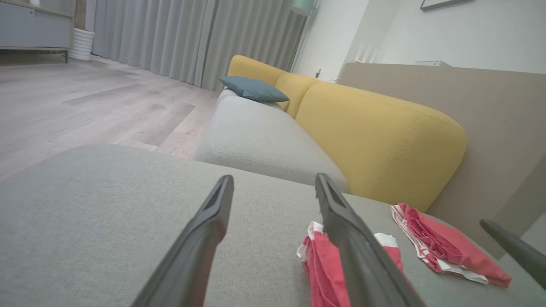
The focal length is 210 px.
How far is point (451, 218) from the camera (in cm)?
74.5
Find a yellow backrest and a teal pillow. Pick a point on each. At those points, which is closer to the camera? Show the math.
Yellow backrest: at (393, 142), depth ≈ 70.7 cm
Teal pillow: at (251, 88), depth ≈ 168.0 cm
Comparison: 70.7 < 168.0
Answer: yellow backrest
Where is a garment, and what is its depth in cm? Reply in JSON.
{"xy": [450, 254], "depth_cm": 37.0}
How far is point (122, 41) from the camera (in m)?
3.057
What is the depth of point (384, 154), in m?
0.729
